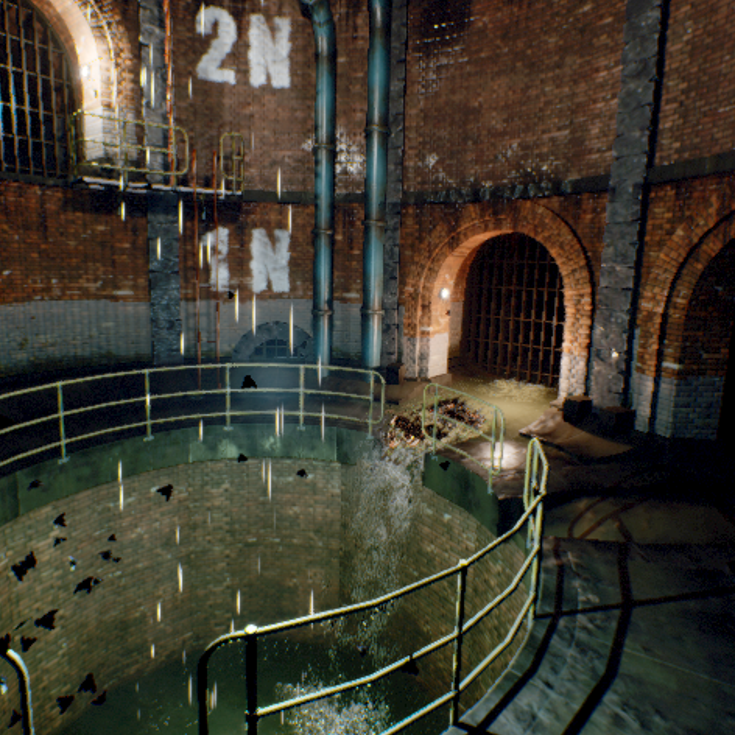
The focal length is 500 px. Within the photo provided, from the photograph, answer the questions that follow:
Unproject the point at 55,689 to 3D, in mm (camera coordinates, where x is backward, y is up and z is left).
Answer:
(-8915, -5523, 5398)

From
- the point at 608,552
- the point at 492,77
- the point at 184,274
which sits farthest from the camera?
the point at 184,274

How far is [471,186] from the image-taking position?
11.2m

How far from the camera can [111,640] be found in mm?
9782

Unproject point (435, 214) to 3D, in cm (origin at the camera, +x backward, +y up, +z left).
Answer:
(-1178, 371, -162)

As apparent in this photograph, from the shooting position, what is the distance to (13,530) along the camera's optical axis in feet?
25.9

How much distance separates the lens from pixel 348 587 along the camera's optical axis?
35.6ft

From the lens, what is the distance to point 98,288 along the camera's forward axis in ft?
37.1

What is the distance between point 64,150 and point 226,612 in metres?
13.0

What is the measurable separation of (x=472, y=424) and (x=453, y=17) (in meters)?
9.11

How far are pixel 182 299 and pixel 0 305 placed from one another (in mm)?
3688

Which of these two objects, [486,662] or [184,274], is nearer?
[486,662]

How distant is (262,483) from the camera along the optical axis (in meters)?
10.6

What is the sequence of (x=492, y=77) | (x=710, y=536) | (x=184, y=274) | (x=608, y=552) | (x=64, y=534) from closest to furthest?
1. (x=608, y=552)
2. (x=710, y=536)
3. (x=64, y=534)
4. (x=492, y=77)
5. (x=184, y=274)

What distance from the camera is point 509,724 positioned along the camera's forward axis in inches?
145

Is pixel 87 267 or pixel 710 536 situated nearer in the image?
pixel 710 536

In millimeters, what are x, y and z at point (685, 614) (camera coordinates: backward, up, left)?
(-4864, -2310, -3001)

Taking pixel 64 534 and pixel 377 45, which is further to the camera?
pixel 377 45

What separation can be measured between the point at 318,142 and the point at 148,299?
5592 mm

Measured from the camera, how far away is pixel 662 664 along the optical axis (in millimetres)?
4260

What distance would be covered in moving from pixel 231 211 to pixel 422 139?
5.01 m

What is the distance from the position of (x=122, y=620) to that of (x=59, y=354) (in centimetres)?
569

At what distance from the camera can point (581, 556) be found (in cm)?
575
